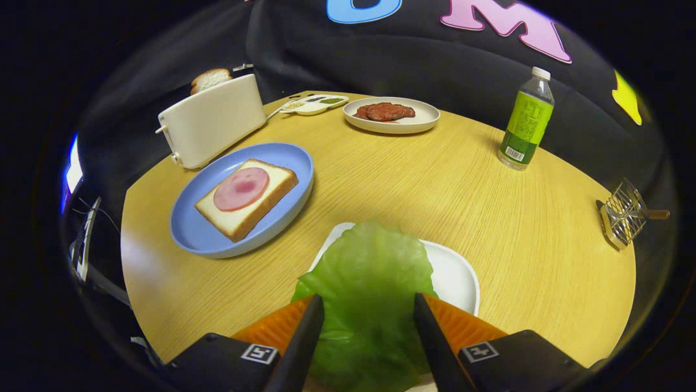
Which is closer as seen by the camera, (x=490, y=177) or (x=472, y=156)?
(x=490, y=177)

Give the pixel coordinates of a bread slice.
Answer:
(210, 79)

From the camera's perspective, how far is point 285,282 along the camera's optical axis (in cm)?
16.9

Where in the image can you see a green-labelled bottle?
[527, 123]

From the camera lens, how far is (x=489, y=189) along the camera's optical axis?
239 mm

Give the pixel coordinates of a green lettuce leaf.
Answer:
(366, 280)

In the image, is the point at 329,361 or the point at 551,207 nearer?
the point at 329,361

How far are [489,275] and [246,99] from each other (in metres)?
0.518

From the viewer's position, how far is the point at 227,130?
354 millimetres

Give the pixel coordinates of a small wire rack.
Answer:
[623,217]

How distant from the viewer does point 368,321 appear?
4.79 inches

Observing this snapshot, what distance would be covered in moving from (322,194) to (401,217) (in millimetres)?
99

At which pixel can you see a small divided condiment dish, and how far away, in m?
(313, 103), 0.509 m

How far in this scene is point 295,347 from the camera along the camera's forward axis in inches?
2.82

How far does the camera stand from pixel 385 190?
0.823 feet

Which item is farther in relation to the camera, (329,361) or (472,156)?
(472,156)

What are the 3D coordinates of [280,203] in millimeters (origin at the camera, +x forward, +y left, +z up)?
(237, 79, -8)

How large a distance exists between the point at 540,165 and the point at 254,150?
518 mm

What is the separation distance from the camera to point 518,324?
0.339 feet

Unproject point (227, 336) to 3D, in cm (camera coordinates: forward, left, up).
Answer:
(12.5, 11.6, -13.7)

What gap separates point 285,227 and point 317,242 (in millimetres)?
44

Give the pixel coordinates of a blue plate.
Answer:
(189, 235)

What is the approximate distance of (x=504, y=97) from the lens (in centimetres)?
37.2
